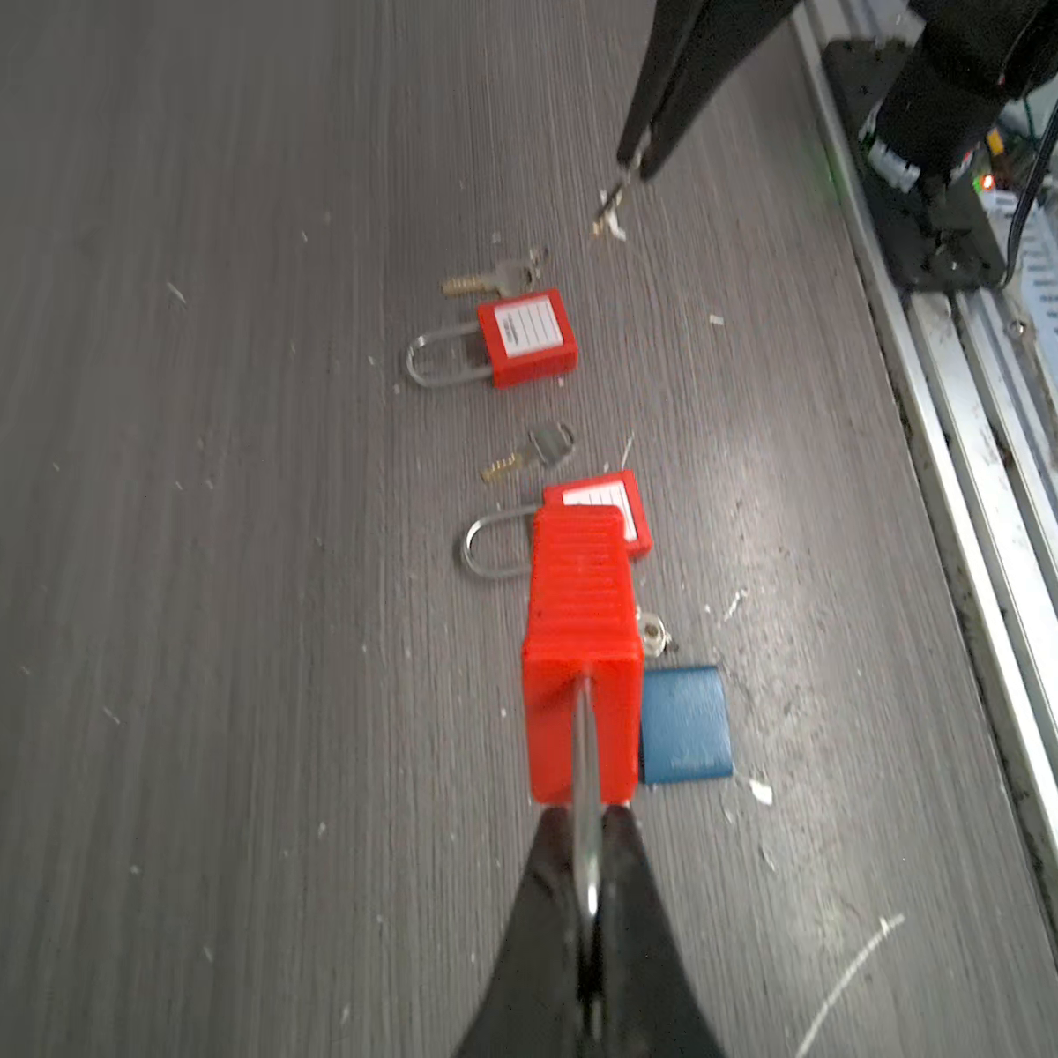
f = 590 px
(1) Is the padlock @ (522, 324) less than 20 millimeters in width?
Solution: no
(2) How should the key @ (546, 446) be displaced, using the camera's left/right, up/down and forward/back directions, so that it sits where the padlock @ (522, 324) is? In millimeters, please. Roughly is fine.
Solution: left 13 millimeters, up 59 millimeters, forward 1 millimeter
